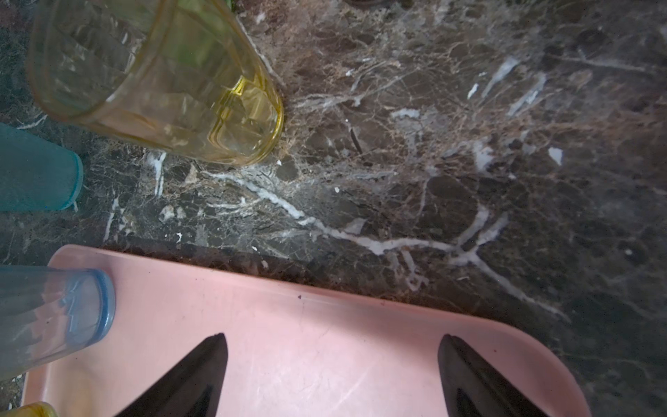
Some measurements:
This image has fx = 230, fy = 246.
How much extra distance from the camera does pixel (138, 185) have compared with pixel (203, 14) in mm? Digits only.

119

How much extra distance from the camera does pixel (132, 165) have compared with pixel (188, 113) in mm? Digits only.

111

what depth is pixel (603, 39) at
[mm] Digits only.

111

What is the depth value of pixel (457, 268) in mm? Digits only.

121

